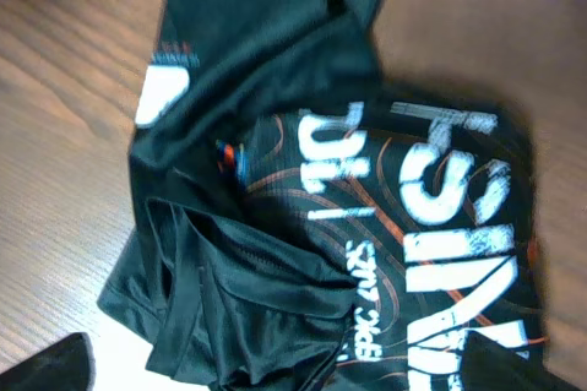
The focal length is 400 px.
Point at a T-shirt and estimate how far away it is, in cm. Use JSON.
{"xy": [329, 250], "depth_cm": 18.6}
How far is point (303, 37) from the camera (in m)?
0.226
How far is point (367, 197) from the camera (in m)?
0.182
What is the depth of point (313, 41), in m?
0.226
